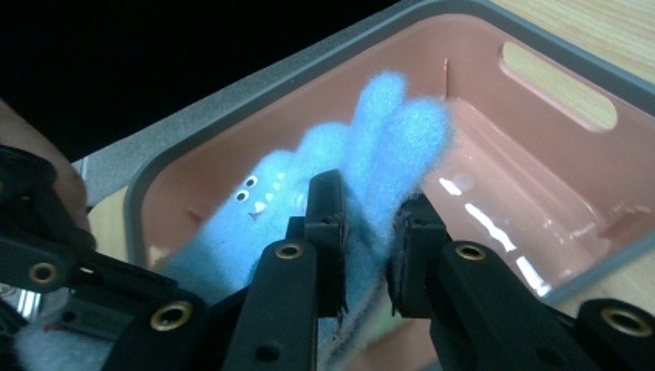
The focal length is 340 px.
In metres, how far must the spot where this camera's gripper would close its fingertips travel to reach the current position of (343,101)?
0.162

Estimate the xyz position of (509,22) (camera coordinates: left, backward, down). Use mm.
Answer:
(-111, -203, -99)

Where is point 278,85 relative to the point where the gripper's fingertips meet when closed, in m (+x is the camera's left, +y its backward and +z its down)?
(0.042, -0.119, -0.075)

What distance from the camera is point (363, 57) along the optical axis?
24.1 centimetres

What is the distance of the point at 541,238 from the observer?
0.691 ft

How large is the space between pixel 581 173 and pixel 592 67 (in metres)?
0.069

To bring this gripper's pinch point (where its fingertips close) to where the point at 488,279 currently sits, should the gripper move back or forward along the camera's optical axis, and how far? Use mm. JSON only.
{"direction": "back", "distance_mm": 51}

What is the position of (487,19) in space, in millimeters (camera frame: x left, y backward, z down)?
(-105, -218, -108)

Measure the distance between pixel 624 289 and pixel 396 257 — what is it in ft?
0.618

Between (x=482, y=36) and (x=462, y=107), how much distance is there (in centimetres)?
6.3

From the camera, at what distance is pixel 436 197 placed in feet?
0.806

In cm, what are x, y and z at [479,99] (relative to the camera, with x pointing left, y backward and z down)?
(-12.0, -26.3, -6.7)

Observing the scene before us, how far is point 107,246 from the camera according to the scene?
31.2 cm

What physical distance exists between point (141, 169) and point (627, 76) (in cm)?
28.0

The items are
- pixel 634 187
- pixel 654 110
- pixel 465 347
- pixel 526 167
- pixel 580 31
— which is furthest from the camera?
pixel 580 31

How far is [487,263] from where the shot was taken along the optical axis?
0.066 m

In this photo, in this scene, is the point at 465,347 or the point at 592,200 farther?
the point at 592,200

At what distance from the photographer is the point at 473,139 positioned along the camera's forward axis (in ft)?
0.856

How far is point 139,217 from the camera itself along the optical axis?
0.702 ft

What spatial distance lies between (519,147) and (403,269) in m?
0.212

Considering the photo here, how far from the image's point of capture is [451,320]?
66mm

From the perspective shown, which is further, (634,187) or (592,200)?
(592,200)

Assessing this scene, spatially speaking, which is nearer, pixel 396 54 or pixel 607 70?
pixel 607 70

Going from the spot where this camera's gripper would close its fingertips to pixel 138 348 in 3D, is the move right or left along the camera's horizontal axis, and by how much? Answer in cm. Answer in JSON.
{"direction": "left", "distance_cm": 3.6}

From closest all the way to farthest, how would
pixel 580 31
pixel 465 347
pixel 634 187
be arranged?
pixel 465 347 → pixel 634 187 → pixel 580 31

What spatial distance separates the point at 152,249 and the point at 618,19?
414 mm

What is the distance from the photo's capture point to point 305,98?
0.243 metres
